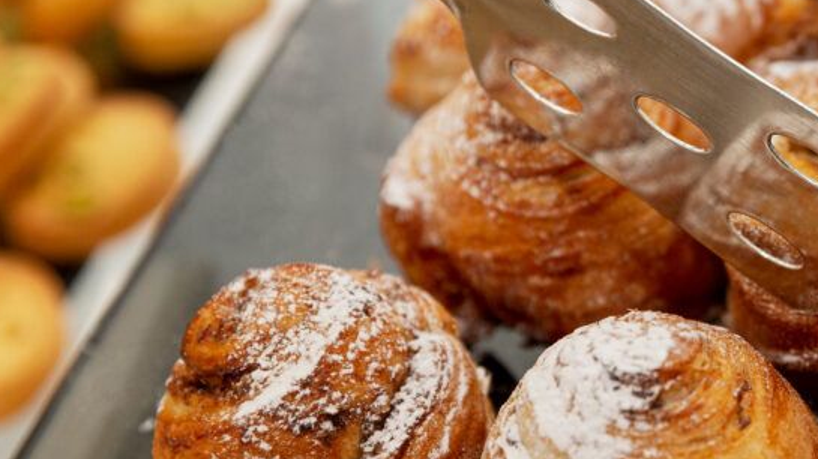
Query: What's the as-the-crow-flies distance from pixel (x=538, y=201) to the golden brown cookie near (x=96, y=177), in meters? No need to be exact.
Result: It comes to 0.21 meters.
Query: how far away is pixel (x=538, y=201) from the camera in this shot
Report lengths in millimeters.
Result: About 437 millimeters from the camera.
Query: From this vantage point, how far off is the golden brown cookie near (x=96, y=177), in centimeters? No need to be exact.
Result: Its depth is about 60 centimeters.
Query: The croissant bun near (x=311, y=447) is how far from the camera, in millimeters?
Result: I'd say 396 millimeters.
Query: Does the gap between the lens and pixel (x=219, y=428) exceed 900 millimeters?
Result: No.
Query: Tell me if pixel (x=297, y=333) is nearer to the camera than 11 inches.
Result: No.
